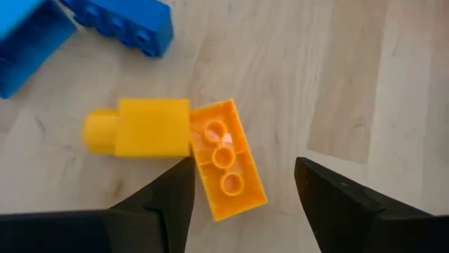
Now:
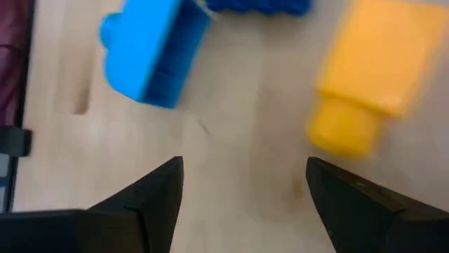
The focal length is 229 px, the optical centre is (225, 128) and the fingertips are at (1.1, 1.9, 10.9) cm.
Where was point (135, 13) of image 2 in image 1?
out of view
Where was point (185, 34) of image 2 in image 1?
[44, 32]
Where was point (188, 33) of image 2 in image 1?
[47, 32]
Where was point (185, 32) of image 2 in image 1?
[44, 30]
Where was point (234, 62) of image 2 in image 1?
[89, 74]
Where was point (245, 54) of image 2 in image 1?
[101, 70]
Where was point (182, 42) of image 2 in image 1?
[39, 37]
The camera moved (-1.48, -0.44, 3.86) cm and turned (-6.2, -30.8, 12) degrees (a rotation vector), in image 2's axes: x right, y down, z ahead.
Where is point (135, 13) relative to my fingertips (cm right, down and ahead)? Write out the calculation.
In image 1: out of view, so can't triangulate
Depth ≈ 11.9 cm
Right of the camera = (x − centre x) × depth ÷ focal length = (135 − 225) × 11.9 ÷ 229 = -4.7 cm
Down from the camera = (y − centre y) × depth ÷ focal length = (13 − 128) × 11.9 ÷ 229 = -6.0 cm
From the fingertips = (right, down, depth) − fingertips = (-4.7, -6.0, 11.9) − (1.1, 1.9, 10.9) = (-5.8, -7.9, 1.0) cm
Between the fingers? no
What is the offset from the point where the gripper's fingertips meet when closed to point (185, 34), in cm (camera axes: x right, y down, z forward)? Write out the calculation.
In image 1: (44, 32)
Lens distortion: small
Corrected for the turn = (44, 32) rotated by (6.2, 30.8, -12) degrees = (177, 49)
Parallax in y = 49 − 34 = 15 px
Pixels from centre = 49 − 128 = -79 px
Depth = (focal length × move down − pixels from centre × move ahead) ÷ parallax = (229 × (-0.44) − (-79) × 3.86) ÷ 15 = (-100.76 − (-304.94)) ÷ 15 = 204.18 ÷ 15 = 13.6 cm
Right of the camera = (x − centre x) × depth ÷ focal length = (185 − 225) × 13.6 ÷ 229 = -2.4 cm
Down from the camera = (y − centre y) × depth ÷ focal length = (34 − 128) × 13.6 ÷ 229 = -5.6 cm
From the fingertips = (right, down, depth) − fingertips = (-2.4, -5.6, 13.6) − (1.1, 1.9, 10.9) = (-3.5, -7.5, 2.7) cm
Between the fingers? no
